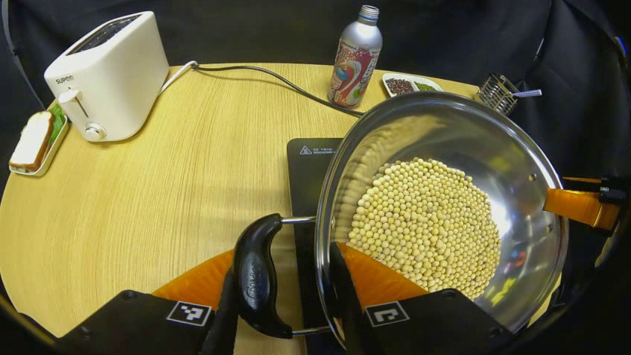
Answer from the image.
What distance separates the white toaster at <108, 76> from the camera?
The white toaster at <108, 76> sits about 17.6 centimetres away.
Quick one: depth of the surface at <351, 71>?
Somewhere near 29.7 centimetres.
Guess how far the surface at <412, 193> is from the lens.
I'd say 20.0 centimetres.
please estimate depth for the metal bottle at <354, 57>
27.7 centimetres, roughly.
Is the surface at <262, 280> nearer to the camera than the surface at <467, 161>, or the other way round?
The surface at <262, 280>.
